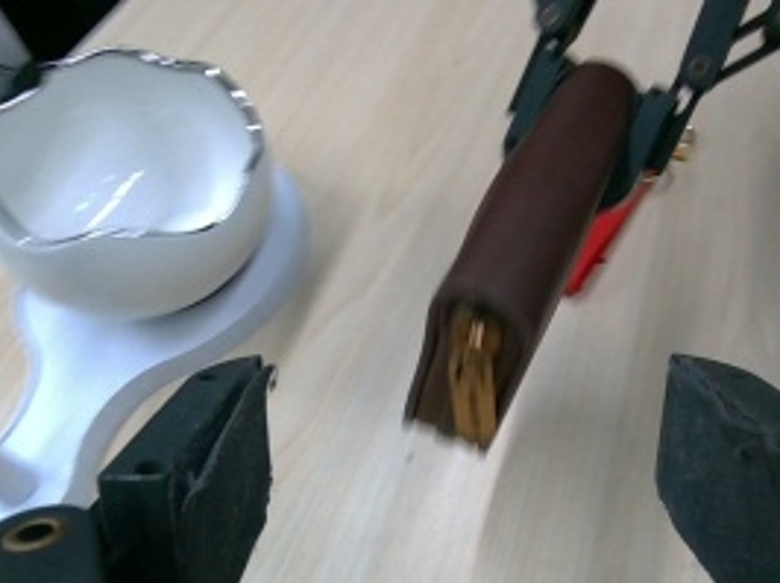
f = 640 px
Query: Would cropping away the left half of the photo leave the white bowl at 112,165 in it?
Result: No.
Query: Which half of the photo could be discarded by mistake without losing the white bowl at 112,165, right or left?
Result: Right.
